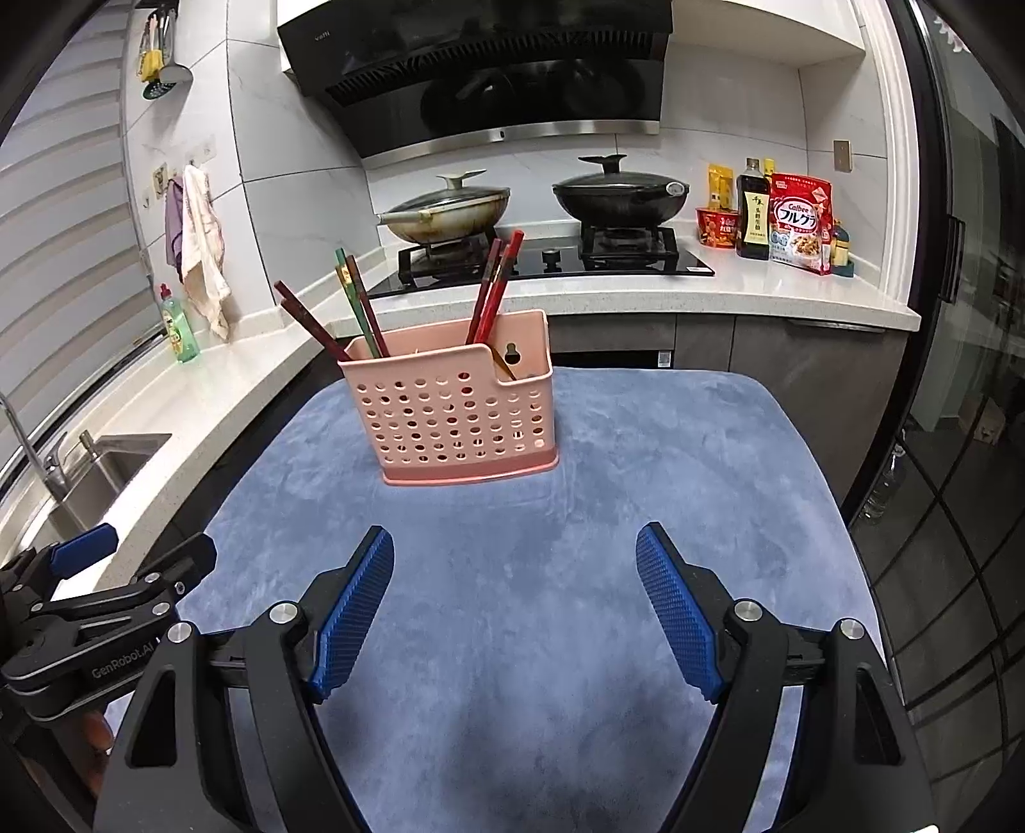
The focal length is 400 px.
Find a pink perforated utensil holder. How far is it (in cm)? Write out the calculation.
Position in the image: (442, 418)
Edge pixels: (361, 415), (551, 389)
Apparent size = sqrt((551 - 361)^2 + (415 - 389)^2) = 192 px
Actual size ≈ 17.9 cm
Depth = focal length * actual size / apparent size = 400 * 17.9 / 192 = 37.3 cm
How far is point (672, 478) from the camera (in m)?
0.37
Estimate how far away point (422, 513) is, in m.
0.37
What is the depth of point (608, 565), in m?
0.30
